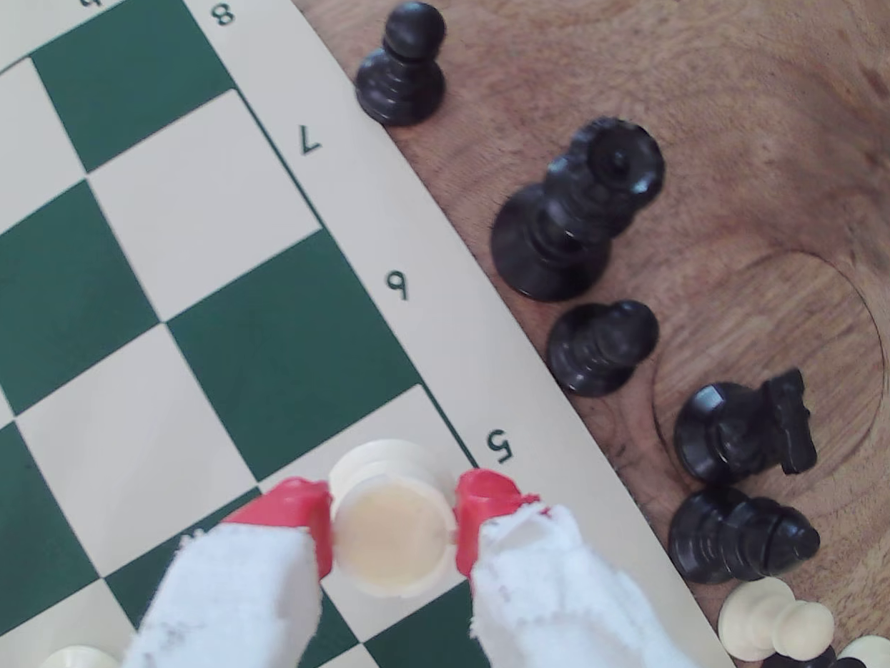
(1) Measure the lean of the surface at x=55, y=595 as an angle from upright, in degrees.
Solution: 90
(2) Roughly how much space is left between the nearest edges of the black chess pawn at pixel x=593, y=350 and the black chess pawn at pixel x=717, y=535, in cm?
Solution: 3
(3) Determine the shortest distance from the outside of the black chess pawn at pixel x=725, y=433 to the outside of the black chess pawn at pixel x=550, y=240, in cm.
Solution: 3
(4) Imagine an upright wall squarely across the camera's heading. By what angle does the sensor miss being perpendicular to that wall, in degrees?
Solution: 12
